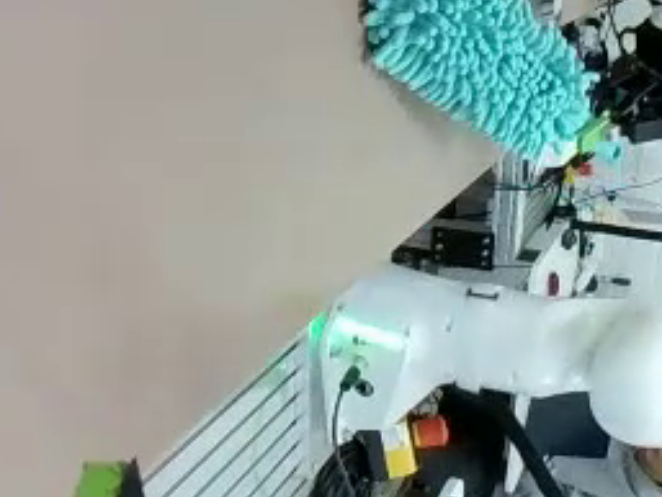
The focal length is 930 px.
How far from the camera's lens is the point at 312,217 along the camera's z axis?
0.566m

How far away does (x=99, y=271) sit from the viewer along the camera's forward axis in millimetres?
372

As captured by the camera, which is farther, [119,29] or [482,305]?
[482,305]

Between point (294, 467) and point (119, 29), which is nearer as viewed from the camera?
point (119, 29)

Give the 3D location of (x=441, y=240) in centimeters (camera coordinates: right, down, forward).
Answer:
(25.7, -1.8, 216.9)

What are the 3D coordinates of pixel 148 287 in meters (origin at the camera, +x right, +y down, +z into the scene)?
(-0.081, 0.017, 0.407)

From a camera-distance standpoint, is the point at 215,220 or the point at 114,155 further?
the point at 215,220

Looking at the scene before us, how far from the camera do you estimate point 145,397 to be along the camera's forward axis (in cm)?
41.8

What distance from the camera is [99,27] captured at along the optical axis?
343mm

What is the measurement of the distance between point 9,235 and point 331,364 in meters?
0.688

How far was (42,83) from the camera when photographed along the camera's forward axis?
0.318 m

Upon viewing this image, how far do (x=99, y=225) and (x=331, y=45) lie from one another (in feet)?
0.770

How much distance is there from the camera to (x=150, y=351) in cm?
41.8

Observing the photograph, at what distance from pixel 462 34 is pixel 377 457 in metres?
0.662

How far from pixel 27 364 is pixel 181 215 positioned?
11.6 cm

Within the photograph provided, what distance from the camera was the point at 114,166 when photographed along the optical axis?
37.0 centimetres

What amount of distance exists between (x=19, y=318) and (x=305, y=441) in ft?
2.358

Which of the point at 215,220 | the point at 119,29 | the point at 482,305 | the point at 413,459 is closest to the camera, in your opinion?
the point at 119,29

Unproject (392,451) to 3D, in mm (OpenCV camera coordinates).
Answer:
(73, 246, 1113)

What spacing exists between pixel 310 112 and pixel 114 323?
20.1 centimetres

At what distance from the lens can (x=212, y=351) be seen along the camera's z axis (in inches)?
18.61

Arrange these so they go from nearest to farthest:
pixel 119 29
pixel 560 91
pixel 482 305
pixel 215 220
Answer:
pixel 119 29, pixel 215 220, pixel 560 91, pixel 482 305

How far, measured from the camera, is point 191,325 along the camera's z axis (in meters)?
0.450
